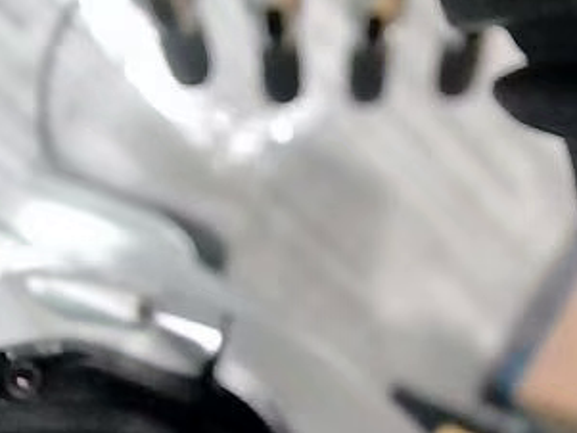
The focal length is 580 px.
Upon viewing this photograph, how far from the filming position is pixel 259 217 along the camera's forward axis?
611 mm

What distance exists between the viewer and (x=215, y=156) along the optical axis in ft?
1.945

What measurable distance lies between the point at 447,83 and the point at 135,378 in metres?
0.119

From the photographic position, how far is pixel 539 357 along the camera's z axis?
669 mm

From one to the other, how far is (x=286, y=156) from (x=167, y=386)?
483 mm

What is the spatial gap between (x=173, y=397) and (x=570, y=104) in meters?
0.125

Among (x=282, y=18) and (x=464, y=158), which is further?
(x=464, y=158)

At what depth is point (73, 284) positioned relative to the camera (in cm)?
17.7

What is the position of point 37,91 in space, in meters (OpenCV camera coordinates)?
(-0.226, -0.113, 0.527)

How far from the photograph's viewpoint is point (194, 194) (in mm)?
584

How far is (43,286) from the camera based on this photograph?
179mm

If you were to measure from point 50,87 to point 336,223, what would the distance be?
0.320 metres

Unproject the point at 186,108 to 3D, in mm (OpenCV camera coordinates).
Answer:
(-101, -109, 582)

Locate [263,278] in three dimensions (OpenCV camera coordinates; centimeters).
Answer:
(-2.6, 6.6, 61.1)

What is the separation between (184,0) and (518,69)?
0.106 m

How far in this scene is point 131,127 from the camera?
0.560m

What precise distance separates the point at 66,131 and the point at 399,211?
1.221 ft

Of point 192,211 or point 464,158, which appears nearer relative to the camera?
point 192,211

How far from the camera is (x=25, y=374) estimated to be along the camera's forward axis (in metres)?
0.161

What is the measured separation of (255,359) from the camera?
5.89 inches

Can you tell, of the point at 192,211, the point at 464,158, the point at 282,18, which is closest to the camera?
the point at 282,18

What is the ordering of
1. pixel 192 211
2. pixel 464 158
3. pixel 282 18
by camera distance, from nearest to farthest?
pixel 282 18 → pixel 192 211 → pixel 464 158
